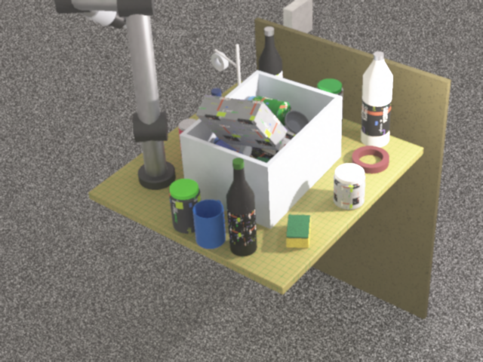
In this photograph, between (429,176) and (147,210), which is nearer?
(147,210)

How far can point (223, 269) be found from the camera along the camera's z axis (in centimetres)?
384.1

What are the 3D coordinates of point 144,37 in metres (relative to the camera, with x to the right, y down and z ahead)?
(-0.265, -0.393, 2.616)

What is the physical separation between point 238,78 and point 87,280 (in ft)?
4.01

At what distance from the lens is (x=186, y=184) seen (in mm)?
2670

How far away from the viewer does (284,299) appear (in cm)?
369.2

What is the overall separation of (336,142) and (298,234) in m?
0.41

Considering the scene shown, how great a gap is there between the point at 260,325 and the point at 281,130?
1.13m

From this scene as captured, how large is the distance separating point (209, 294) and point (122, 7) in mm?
1501

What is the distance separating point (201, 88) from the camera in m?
4.91

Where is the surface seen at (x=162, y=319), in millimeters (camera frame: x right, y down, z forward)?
(-300, 527, 3642)

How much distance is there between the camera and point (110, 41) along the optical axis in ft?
17.50

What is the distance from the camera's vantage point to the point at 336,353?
3.47 m

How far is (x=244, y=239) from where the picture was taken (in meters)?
2.59

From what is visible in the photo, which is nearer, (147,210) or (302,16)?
(147,210)

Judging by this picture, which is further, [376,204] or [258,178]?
[376,204]

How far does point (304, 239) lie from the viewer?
2625 mm

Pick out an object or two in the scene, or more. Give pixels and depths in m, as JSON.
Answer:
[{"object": "bottle", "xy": [376, 102], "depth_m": 2.894}, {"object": "sponge", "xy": [298, 231], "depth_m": 2.641}]
